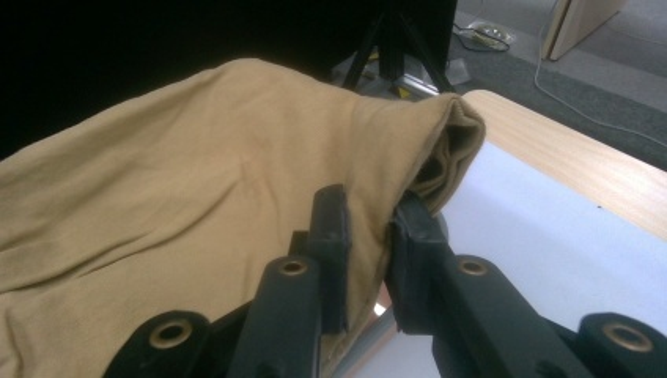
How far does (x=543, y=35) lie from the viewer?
1603mm

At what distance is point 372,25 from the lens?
130.3 cm

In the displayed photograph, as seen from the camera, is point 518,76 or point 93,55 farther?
point 518,76

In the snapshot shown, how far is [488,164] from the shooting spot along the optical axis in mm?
344

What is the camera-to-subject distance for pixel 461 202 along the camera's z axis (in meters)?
0.320

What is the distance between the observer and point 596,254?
0.274 metres

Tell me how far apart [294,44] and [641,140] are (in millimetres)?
1257

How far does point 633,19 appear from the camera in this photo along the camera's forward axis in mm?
1596

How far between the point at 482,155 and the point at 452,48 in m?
1.491

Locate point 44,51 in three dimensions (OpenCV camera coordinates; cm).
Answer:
(-67.6, -32.3, 79.7)

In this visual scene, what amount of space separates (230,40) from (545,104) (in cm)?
119.1

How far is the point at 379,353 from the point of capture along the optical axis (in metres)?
0.250

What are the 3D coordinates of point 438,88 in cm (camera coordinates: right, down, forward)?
(42.3, -40.2, 137.3)

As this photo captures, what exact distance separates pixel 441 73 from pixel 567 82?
21.33 inches

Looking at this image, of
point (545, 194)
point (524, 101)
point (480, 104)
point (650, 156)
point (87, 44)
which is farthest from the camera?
point (524, 101)

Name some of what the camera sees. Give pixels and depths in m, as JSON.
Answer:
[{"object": "white table mat", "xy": [549, 244], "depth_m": 0.284}]

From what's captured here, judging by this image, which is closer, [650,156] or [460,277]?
[460,277]

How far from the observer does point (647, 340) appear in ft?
0.175
